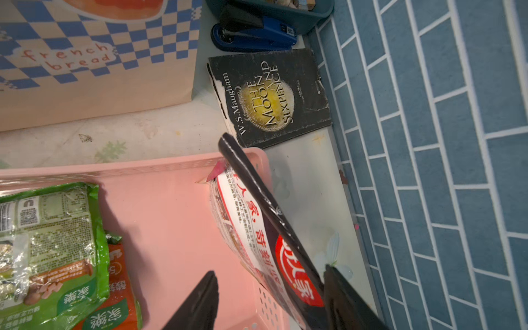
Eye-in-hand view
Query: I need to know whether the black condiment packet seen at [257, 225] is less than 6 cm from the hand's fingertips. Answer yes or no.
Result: yes
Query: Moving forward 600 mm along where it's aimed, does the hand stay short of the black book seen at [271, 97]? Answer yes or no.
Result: no
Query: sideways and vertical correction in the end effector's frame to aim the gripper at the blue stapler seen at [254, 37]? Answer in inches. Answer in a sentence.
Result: The sideways and vertical offset from the gripper's axis to the blue stapler seen at [254, 37] is 0.9 in left and 5.4 in up.
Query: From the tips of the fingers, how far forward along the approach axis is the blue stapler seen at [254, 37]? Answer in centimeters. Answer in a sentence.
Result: The blue stapler seen at [254, 37] lies ahead of the gripper tips, along the gripper axis, by 31.7 cm.
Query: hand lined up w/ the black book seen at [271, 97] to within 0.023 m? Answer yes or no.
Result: no
